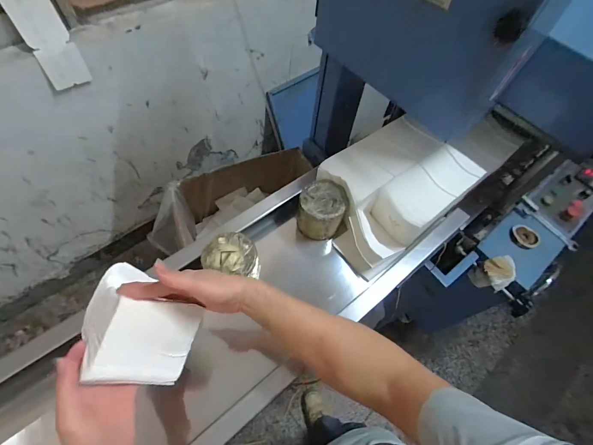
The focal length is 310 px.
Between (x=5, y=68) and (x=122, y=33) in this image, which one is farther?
(x=122, y=33)

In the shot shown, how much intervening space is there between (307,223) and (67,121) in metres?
0.90

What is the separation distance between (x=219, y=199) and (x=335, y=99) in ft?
1.67

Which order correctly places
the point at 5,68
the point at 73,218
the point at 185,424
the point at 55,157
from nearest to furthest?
the point at 185,424 → the point at 5,68 → the point at 55,157 → the point at 73,218

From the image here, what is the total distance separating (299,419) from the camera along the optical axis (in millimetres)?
1302

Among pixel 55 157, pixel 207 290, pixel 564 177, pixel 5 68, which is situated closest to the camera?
pixel 207 290

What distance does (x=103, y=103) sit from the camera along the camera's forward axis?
1.01m

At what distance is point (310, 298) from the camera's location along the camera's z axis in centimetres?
70.9

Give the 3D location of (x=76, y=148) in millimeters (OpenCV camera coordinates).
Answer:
(-764, -256, 1067)

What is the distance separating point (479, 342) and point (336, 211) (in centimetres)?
127.1

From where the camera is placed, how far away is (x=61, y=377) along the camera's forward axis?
314mm

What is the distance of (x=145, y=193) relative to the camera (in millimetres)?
1395

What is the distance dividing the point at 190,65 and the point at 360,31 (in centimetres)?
69.5

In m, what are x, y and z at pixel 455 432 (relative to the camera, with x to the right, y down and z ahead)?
(0.143, 0.188, 0.276)

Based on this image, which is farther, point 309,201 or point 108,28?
point 108,28

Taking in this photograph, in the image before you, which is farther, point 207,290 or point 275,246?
point 275,246

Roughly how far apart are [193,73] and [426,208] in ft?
3.23

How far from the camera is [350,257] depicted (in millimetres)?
636

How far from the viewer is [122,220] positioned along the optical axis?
1431mm

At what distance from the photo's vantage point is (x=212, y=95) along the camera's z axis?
127.6 centimetres

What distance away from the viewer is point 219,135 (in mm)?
1466

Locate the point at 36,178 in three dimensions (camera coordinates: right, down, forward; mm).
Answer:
(-883, -148, 1044)

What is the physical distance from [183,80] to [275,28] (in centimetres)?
47.4
